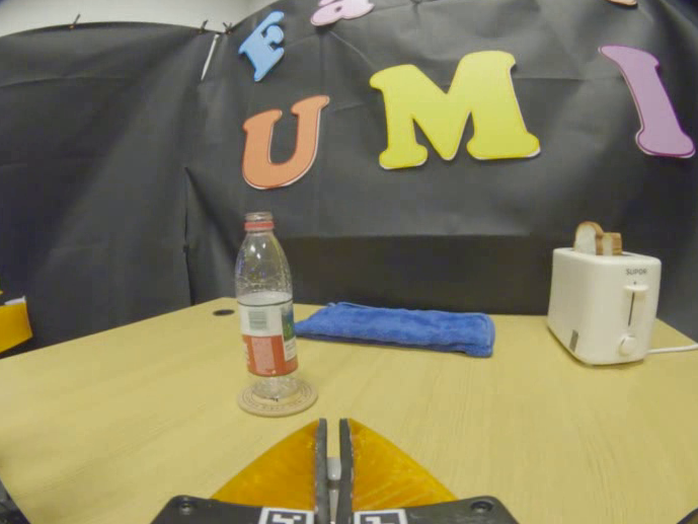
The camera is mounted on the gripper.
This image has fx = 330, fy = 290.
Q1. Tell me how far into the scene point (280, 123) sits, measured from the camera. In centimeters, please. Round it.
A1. roughly 89 cm

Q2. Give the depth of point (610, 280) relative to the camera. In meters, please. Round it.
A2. roughly 0.31 m

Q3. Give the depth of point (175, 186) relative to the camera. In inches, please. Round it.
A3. roughly 41 in

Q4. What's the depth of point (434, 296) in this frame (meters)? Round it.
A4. roughly 0.68 m

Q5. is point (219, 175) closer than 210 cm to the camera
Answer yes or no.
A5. yes

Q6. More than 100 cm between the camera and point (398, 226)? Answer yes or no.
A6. no

